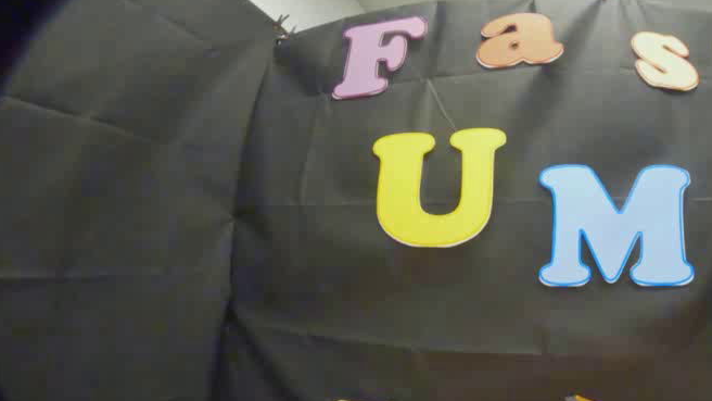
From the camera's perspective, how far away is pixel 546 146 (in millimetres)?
497

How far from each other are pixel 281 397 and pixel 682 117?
89.3cm

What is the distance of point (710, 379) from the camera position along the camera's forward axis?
0.291 metres

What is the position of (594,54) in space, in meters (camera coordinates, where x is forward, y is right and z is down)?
(0.417, 0.315, -0.268)

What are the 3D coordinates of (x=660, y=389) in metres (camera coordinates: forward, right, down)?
(0.332, 0.437, 0.320)

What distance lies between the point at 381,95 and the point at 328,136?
12.5cm

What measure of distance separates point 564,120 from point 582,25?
194 millimetres

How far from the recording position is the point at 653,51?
1.231ft

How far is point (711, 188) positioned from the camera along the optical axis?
1.099ft

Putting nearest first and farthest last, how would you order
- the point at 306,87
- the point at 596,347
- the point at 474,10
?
the point at 596,347 < the point at 474,10 < the point at 306,87

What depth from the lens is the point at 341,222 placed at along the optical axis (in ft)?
2.032

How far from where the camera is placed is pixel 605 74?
16.16 inches

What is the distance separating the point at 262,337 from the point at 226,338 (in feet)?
0.364

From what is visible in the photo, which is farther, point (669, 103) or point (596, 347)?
point (596, 347)

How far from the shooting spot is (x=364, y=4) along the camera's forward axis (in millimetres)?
976

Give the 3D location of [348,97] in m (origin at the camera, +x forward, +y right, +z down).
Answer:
(0.663, -0.027, -0.217)

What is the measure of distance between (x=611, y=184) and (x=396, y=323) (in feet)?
1.350

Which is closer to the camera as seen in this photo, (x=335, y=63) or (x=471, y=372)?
(x=471, y=372)

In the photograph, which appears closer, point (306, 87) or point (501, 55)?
point (501, 55)

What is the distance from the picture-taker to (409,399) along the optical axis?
0.515 meters

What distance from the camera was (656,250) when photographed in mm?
380

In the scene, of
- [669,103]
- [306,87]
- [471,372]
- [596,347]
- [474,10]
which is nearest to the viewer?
[669,103]

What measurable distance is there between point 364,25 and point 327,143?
0.901ft
